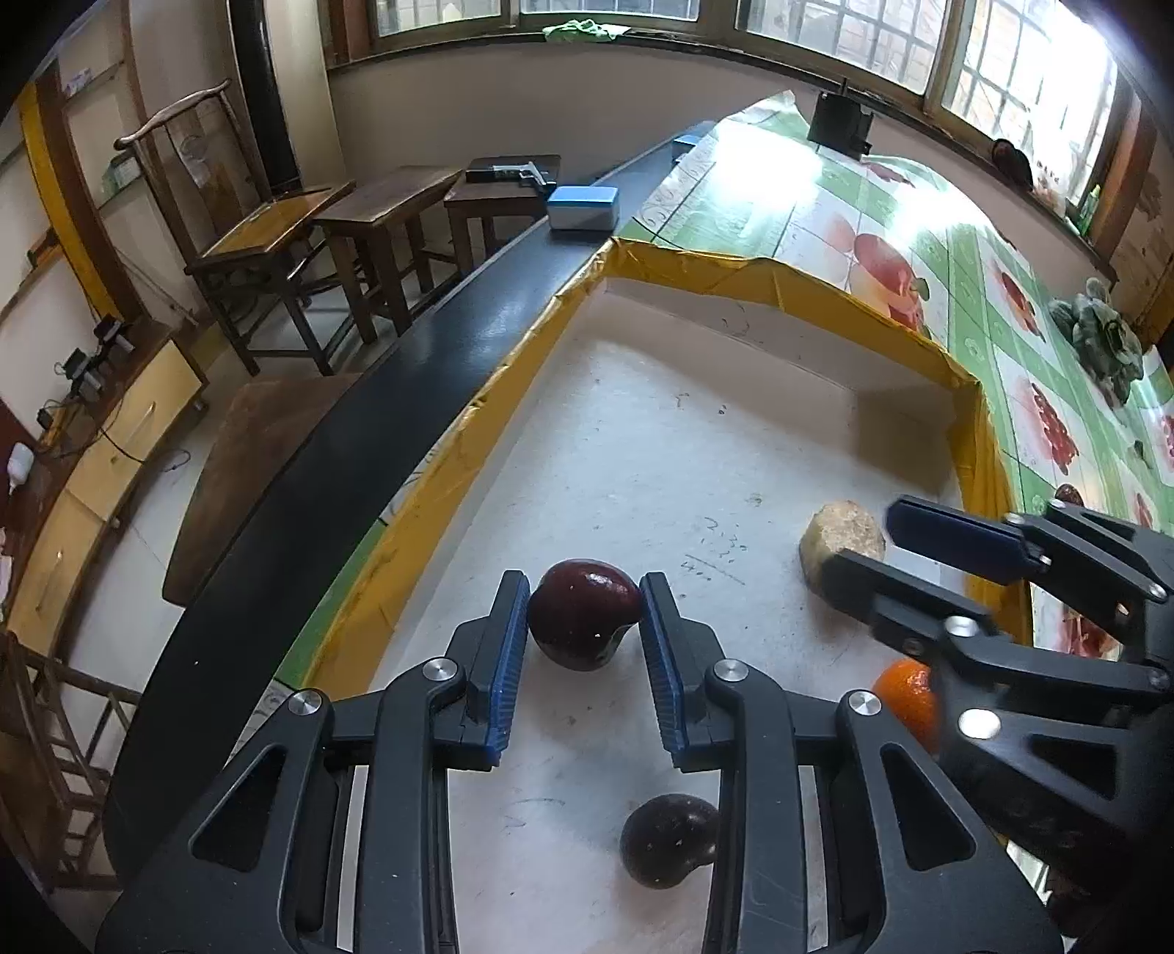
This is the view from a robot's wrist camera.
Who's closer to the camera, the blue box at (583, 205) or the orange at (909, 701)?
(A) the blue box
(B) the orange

(B) the orange

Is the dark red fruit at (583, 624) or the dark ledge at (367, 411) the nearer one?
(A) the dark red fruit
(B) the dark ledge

(A) the dark red fruit

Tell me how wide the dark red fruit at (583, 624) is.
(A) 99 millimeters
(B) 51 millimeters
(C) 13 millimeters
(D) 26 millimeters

(D) 26 millimeters

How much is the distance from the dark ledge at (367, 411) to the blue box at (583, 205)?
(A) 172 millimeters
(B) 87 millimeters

(A) 172 millimeters

